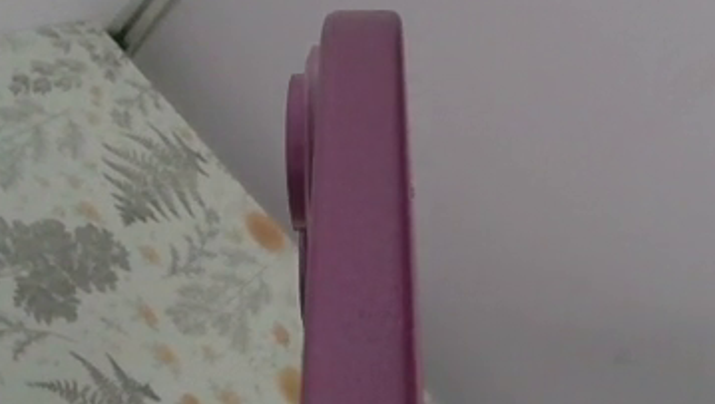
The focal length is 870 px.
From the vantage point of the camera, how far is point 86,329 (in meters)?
0.59

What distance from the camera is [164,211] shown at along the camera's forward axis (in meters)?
0.73

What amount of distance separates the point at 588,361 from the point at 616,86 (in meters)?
0.27

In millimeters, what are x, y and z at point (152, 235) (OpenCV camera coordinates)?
(-167, 27, 703)

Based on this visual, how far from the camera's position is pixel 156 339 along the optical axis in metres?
0.63

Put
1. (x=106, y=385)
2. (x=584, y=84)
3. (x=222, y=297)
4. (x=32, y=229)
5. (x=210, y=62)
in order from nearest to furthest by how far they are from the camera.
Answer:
(x=106, y=385)
(x=32, y=229)
(x=222, y=297)
(x=584, y=84)
(x=210, y=62)

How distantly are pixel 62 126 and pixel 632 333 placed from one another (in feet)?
1.79

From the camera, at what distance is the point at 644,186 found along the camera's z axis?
0.77 m

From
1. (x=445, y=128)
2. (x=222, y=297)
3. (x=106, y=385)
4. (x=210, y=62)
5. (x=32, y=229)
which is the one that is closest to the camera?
(x=106, y=385)

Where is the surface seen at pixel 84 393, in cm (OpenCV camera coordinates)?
(-17.7, 12.4, 55.7)

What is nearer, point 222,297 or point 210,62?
point 222,297

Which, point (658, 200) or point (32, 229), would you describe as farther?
point (658, 200)

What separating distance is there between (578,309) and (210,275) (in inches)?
13.82

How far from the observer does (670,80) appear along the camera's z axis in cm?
73.7

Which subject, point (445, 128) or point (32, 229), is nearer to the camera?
point (32, 229)

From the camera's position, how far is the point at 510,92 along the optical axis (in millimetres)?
787

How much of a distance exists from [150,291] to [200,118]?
28.9cm

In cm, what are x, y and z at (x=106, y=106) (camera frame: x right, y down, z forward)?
(-22.6, -8.6, 77.4)

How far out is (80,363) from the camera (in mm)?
571

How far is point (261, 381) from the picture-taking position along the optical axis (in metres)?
0.68

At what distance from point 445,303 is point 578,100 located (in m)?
0.24

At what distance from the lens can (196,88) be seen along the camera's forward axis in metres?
0.90

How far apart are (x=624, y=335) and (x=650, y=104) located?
0.22 m
